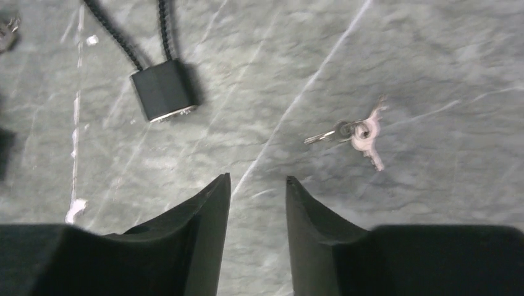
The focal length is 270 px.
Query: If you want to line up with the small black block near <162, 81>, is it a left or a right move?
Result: Left.
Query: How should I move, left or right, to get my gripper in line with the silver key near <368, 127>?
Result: Right.
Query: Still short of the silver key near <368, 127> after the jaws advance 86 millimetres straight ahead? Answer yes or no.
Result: No.
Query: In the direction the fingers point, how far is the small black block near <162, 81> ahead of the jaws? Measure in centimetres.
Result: Approx. 5.5 centimetres.
